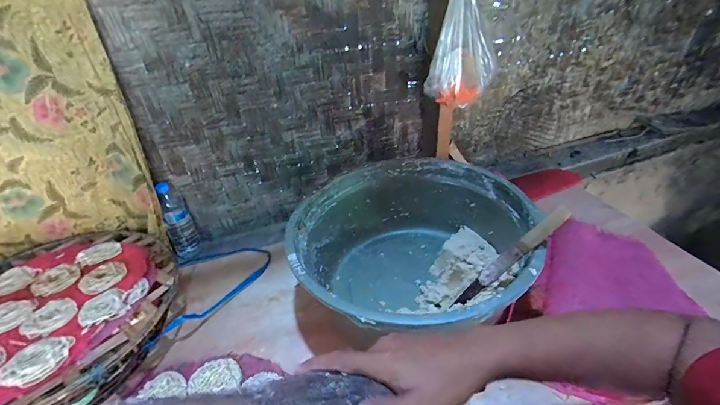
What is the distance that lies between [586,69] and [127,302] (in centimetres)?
128.6

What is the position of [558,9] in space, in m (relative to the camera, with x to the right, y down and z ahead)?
(0.533, -0.520, 0.945)

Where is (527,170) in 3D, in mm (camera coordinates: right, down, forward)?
(544, -104, 1137)

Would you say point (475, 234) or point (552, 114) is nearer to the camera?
point (475, 234)

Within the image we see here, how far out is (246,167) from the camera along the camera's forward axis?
946 mm

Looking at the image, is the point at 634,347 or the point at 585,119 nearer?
the point at 634,347

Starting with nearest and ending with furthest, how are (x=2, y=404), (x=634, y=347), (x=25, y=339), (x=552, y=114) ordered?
1. (x=634, y=347)
2. (x=2, y=404)
3. (x=25, y=339)
4. (x=552, y=114)

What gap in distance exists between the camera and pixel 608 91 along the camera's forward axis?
110.5 centimetres

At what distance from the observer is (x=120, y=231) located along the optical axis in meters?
0.80

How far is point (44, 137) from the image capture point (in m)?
0.66

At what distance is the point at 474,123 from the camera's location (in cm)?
106.5

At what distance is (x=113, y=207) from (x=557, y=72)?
1227 mm

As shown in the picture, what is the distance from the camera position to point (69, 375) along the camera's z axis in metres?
0.49

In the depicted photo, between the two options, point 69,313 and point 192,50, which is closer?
point 69,313

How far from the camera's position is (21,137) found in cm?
65.0

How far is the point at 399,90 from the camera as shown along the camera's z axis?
955 mm

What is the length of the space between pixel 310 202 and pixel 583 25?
3.037 feet

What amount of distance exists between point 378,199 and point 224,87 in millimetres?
444

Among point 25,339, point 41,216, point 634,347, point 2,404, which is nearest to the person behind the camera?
point 634,347

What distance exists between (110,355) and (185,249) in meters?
0.46

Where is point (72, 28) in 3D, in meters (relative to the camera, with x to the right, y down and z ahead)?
(-0.510, -0.310, 0.624)

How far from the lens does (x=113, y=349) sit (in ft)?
1.75

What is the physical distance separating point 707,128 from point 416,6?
1.02m
